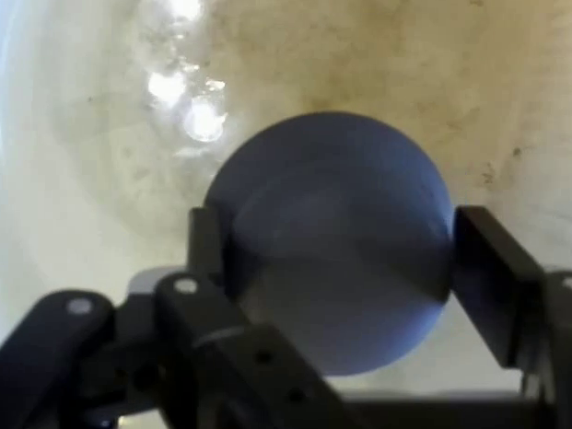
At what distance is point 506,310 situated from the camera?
145 mm

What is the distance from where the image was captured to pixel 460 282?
0.168 m

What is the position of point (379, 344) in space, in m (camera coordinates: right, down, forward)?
(0.021, 0.030, 0.159)

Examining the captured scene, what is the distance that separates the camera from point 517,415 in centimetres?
10.0

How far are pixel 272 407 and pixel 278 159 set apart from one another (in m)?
0.083

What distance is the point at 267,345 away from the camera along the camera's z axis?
100 millimetres

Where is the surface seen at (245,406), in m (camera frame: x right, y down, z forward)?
(-0.005, 0.025, 0.089)

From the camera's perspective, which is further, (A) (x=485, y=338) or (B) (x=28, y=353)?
(A) (x=485, y=338)

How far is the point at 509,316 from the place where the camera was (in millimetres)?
143

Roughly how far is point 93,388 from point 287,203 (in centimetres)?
6.3

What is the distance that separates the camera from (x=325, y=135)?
0.164 m

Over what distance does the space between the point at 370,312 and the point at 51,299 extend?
0.073 metres

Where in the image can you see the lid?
(409, 35)

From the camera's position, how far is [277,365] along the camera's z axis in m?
0.096

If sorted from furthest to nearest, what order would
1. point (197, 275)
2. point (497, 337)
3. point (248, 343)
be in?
1. point (497, 337)
2. point (197, 275)
3. point (248, 343)

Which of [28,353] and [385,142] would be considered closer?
[28,353]

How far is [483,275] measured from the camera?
0.156 meters

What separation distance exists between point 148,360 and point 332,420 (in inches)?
1.67
